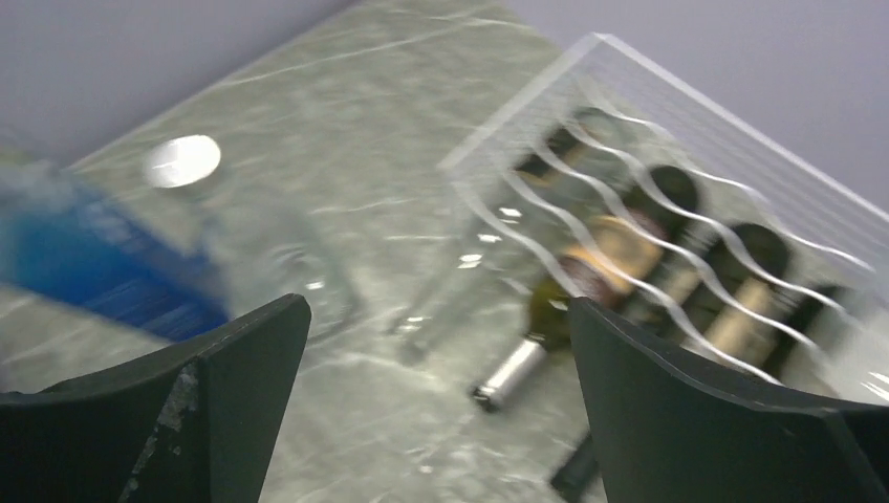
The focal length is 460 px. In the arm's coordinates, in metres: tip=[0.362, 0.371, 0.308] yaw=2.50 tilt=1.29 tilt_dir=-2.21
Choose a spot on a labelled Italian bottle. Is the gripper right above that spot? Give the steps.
Labelled Italian bottle: pixel (489, 252)
Going straight down, the gripper lands at: (448, 399)
Offset right in the image ≈ 0.038 m
Offset up in the image ≈ 0.127 m
Image right, in the arm's axes = (cos(yaw), sin(yaw)) = (cos(2.50), sin(2.50)) = (-0.801, 0.598)
Image up, in the arm's axes = (-sin(yaw), cos(yaw)) = (-0.598, -0.801)
Move = offset right × image right + offset up × image up = 0.038 × (-0.801, 0.598) + 0.127 × (-0.598, -0.801) = (-0.106, -0.079) m
Goal = tip + move = (0.362, 0.371) + (-0.106, -0.079) = (0.256, 0.292) m
Length of the move = √((-0.106)² + (-0.079)²) = 0.132 m
Lined up (within 0.02 m)? 0.132 ≥ 0.02, so no
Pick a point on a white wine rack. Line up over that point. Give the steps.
White wine rack: pixel (779, 194)
Going straight down, the gripper lands at: (448, 399)
Offset right in the image ≈ 0.285 m
Offset up in the image ≈ 0.157 m
Image right, in the arm's axes = (cos(yaw), sin(yaw)) = (cos(2.50), sin(2.50)) = (-0.801, 0.598)
Image up, in the arm's axes = (-sin(yaw), cos(yaw)) = (-0.598, -0.801)
Move = offset right × image right + offset up × image up = 0.285 × (-0.801, 0.598) + 0.157 × (-0.598, -0.801) = (-0.322, 0.045) m
Goal = tip + move = (0.362, 0.371) + (-0.322, 0.045) = (0.040, 0.416) m
Length of the move = √((-0.322)² + 0.045²) = 0.325 m
Lined up before the move (within 0.02 m)? 0.325 ≥ 0.02, so no
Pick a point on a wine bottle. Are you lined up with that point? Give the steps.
Wine bottle: pixel (634, 254)
Going straight down, the gripper lands at: (448, 399)
Offset right in the image ≈ 0.164 m
Offset up in the image ≈ 0.113 m
Image right, in the arm's axes = (cos(yaw), sin(yaw)) = (cos(2.50), sin(2.50)) = (-0.801, 0.598)
Image up, in the arm's axes = (-sin(yaw), cos(yaw)) = (-0.598, -0.801)
Move = offset right × image right + offset up × image up = 0.164 × (-0.801, 0.598) + 0.113 × (-0.598, -0.801) = (-0.199, 0.008) m
Goal = tip + move = (0.362, 0.371) + (-0.199, 0.008) = (0.163, 0.379) m
Length of the move = √((-0.199)² + 0.008²) = 0.199 m
Lined up (within 0.02 m)? 0.199 ≥ 0.02, so no
